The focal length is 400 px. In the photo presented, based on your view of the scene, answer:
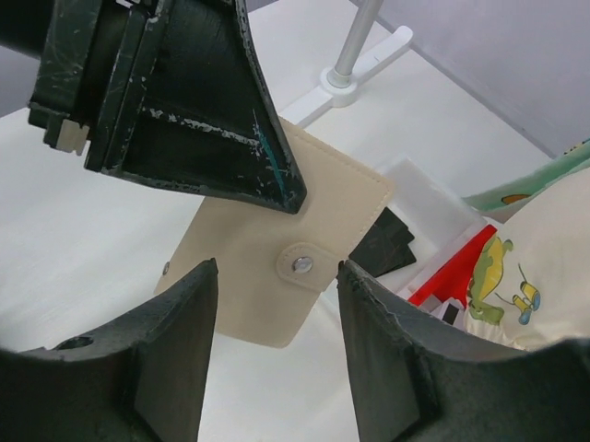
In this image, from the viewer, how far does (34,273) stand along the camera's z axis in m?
0.404

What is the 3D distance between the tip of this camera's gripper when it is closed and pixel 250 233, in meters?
0.032

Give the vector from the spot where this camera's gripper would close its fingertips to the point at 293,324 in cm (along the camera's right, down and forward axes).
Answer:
(0.6, 3.5, 5.3)

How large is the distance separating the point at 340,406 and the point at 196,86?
351mm

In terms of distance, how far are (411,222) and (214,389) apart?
0.300 metres

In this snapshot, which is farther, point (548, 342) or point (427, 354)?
point (548, 342)

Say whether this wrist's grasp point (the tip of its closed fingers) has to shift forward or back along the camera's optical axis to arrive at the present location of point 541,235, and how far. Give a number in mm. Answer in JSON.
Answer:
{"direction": "forward", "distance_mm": 110}

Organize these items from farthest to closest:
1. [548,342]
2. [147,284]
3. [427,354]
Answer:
[147,284]
[548,342]
[427,354]

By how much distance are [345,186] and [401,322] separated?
0.319 ft

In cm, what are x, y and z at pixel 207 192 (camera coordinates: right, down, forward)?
(-3.2, -1.0, 14.7)

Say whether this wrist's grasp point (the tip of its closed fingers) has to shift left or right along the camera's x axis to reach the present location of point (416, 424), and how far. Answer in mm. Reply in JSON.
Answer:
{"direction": "right", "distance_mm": 26}

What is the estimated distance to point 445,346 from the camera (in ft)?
0.233

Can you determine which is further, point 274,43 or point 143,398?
point 274,43

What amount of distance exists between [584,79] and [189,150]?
602 millimetres

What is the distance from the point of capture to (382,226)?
0.484 m

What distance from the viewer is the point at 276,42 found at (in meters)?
0.622

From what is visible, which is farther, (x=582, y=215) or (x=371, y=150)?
(x=371, y=150)

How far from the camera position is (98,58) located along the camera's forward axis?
0.366 ft

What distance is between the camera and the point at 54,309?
15.36 inches

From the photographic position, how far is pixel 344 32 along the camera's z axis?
0.660 metres

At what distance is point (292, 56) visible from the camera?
61.2 cm

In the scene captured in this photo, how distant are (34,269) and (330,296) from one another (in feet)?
1.030

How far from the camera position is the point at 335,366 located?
1.331ft

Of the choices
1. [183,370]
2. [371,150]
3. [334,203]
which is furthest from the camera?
[371,150]

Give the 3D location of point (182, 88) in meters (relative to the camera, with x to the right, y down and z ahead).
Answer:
(-0.037, -0.043, 0.129)

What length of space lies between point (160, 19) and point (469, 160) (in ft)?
1.767

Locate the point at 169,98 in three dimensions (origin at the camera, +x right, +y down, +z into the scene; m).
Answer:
(-0.041, -0.040, 0.129)
